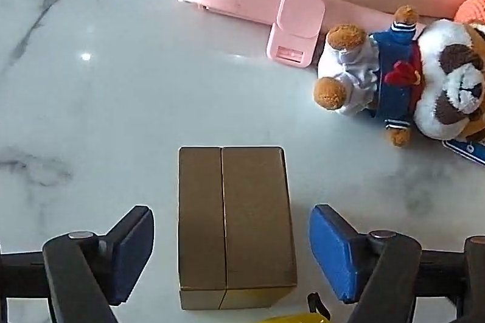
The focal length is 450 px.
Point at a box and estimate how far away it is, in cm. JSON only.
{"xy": [238, 262], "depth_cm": 16.3}
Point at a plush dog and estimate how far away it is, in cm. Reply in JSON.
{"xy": [444, 83], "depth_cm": 23.6}
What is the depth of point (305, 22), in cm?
27.8
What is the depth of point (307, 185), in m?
0.252
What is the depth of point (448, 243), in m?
0.237
